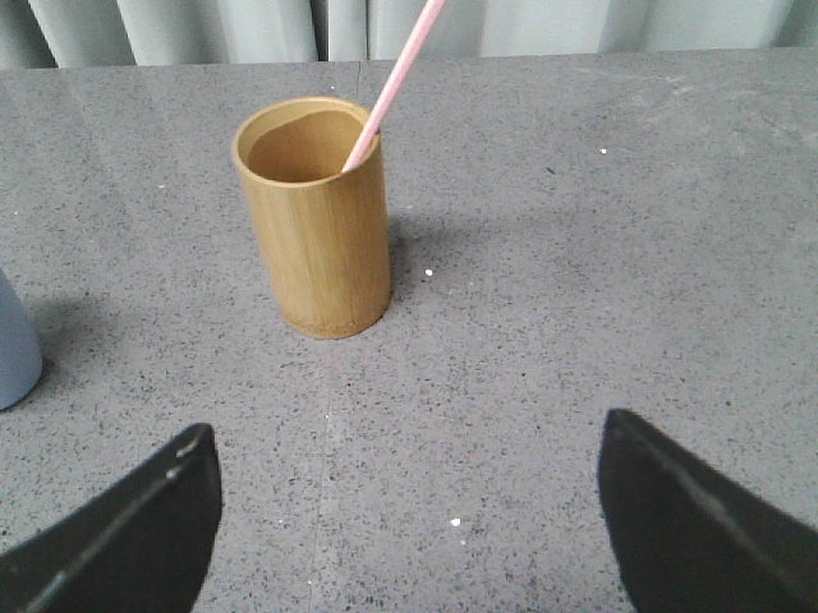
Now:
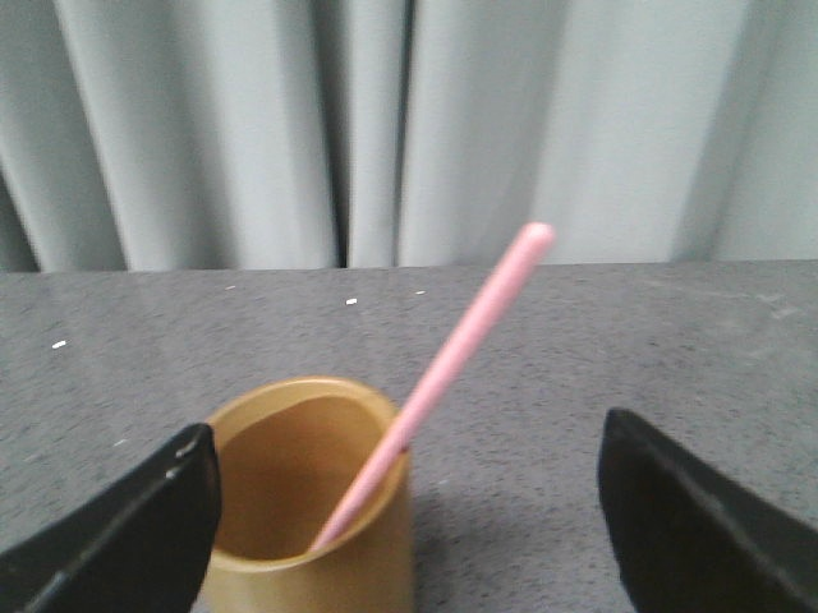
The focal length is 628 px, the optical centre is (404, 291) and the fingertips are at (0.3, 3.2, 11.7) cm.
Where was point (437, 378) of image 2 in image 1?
[398, 76]
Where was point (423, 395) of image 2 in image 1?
[389, 89]
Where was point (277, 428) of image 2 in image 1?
[292, 134]
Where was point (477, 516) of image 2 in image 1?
[433, 226]
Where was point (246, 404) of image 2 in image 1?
[264, 115]
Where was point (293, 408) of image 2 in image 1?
[301, 119]
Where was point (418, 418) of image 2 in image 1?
[387, 104]
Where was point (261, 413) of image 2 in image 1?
[278, 121]
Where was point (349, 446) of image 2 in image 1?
[342, 151]
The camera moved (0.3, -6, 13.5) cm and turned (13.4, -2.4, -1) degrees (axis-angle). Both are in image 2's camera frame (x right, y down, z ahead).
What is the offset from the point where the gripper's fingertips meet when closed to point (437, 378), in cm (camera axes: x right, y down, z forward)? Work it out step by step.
Same point in image 1: (398, 76)
Lens distortion: small
With the camera's turn undone = (398, 76) rotated by (-13.4, 2.4, 1) degrees = (426, 231)
Disparity in y = 231 - 378 = -147 px
Pixels from centre = 231 - 291 = -60 px
Depth = (focal length · move down - pixels from centre · move ahead) / disparity = (628 · (-6) - (-60) · 13.5) / (-147) = (-3768 - (-810)) / (-147) = -2958 / (-147) = 20.1 cm
Right of the camera = (x - centre x) · depth / focal length = (437 - 404) · 20.1 / 628 = 1.1 cm
Down from the camera = (y - centre y) · depth / focal length = (378 - 291) · 20.1 / 628 = 2.8 cm
Offset = (right, down, depth) - fingertips = (1.1, 2.8, 20.1) - (0.3, 3.2, 11.7) = (0.8, -0.4, 8.4) cm
Between the fingers? no
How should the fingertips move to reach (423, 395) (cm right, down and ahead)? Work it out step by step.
Same point in image 1: (389, 89)
Lens distortion: small
With the camera's turn undone = (389, 89) rotated by (-13.4, 2.4, 1) degrees = (418, 242)
Disparity in y = 242 - 395 = -153 px
Pixels from centre = 242 - 291 = -49 px
Depth = (focal length · move down - pixels from centre · move ahead) / disparity = (628 · (-6) - (-49) · 13.5) / (-153) = (-3768 - (-661.5)) / (-153) = -3106.5 / (-153) = 20.3 cm
Right of the camera = (x - centre x) · depth / focal length = (423 - 404) · 20.3 / 628 = 0.6 cm
Down from the camera = (y - centre y) · depth / focal length = (395 - 291) · 20.3 / 628 = 3.4 cm
Offset = (right, down, depth) - fingertips = (0.6, 3.4, 20.3) - (0.3, 3.2, 11.7) = (0.3, 0.2, 8.6) cm
Between the fingers? no
